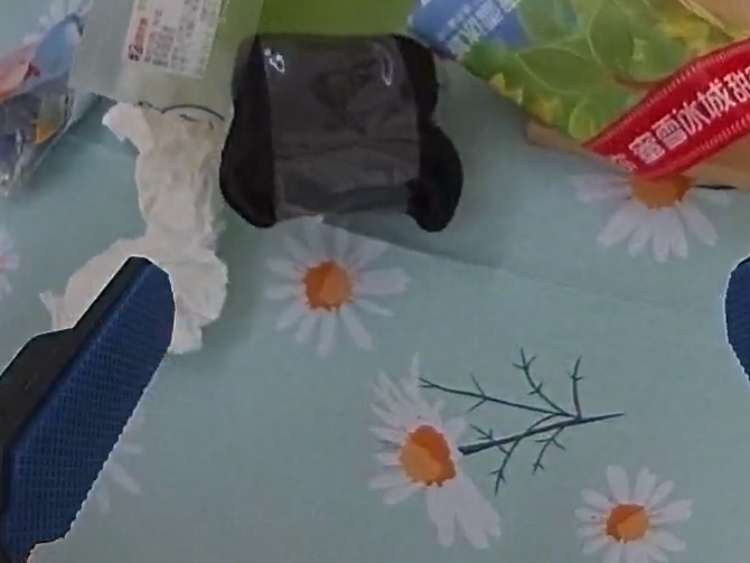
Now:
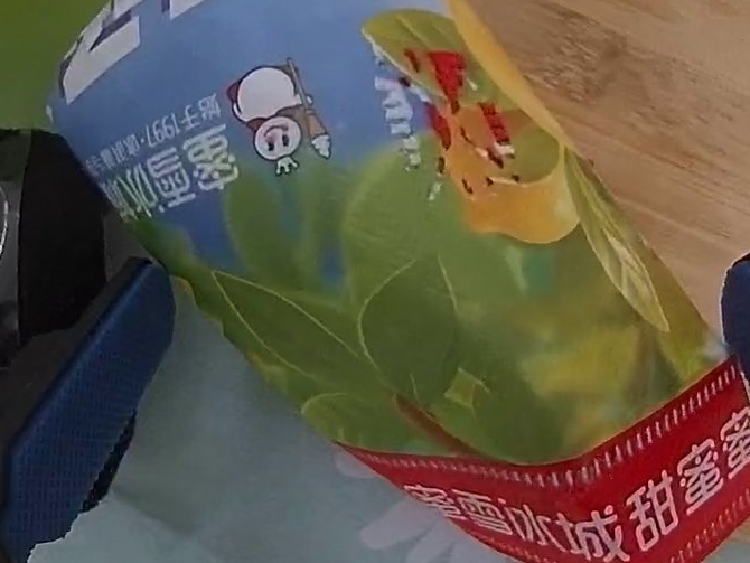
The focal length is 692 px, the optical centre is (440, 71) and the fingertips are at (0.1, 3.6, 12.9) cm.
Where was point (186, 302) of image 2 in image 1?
[496, 93]
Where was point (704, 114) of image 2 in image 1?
out of view
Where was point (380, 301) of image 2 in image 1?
[594, 23]
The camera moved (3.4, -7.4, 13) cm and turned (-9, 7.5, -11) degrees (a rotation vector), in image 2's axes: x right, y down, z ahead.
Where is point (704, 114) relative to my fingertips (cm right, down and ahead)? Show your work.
Same point in image 1: out of view, so can't triangulate
Depth ≈ 14.7 cm
Right of the camera ≈ 5.9 cm
Down from the camera ≈ 1.0 cm
From the fingertips = (right, down, depth) - fingertips = (5.9, 1.0, 14.7) - (0.1, 3.6, 12.9) = (5.8, -2.6, 1.8) cm
Between the fingers? no
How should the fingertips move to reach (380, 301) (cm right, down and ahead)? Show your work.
Same point in image 1: (594, 23)
Lens distortion: small
Corrected for the turn = (594, 23) rotated by (9, -7.5, 11) degrees = (520, -64)
Disparity in y = -64 - 301 = -365 px
Pixels from centre = -64 - 71 = -135 px
Depth = (focal length · move down - pixels from centre · move ahead) / disparity = (692 · (-7.4) - (-135) · 13) / (-365) = (-5120.8 - (-1755)) / (-365) = -3365.8 / (-365) = 9.2 cm
Right of the camera = (x - centre x) · depth / focal length = (380 - 440) · 9.2 / 692 = -0.8 cm
Down from the camera = (y - centre y) · depth / focal length = (301 - 71) · 9.2 / 692 = 3.1 cm
From the fingertips = (right, down, depth) - fingertips = (-0.8, 3.1, 9.2) - (0.1, 3.6, 12.9) = (-0.9, -0.5, -3.7) cm
Between the fingers? maybe
